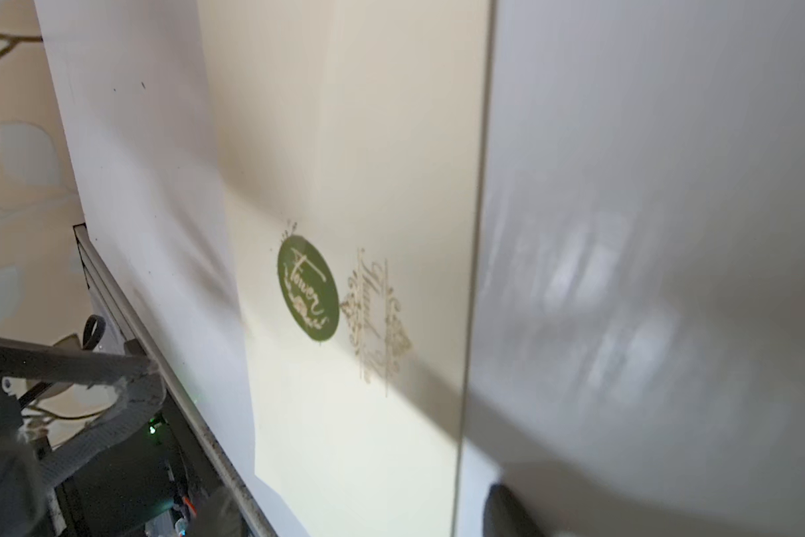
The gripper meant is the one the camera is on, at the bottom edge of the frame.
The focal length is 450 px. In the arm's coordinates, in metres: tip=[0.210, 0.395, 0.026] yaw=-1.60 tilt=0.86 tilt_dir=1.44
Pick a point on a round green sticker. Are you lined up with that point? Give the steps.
Round green sticker: at (307, 282)
Where the gripper would land if lowered vertically: (432, 457)
Offset right in the image ≈ -0.051 m
Offset up in the image ≈ 0.027 m
Image right, in the arm's axes = (cos(yaw), sin(yaw)) = (cos(-1.60), sin(-1.60)) = (-0.029, -1.000)
Image up, in the arm's axes = (-sin(yaw), cos(yaw)) = (1.000, -0.029)
Move = offset right × image right + offset up × image up = -0.051 × (-0.029, -1.000) + 0.027 × (1.000, -0.029) = (0.028, 0.050) m
Target = tip + move = (0.210, 0.395) + (0.028, 0.050) = (0.238, 0.445) m
Distance to move = √(0.028² + 0.050²) = 0.057 m
Lined up (within 0.02 m)? 0.057 ≥ 0.02, so no
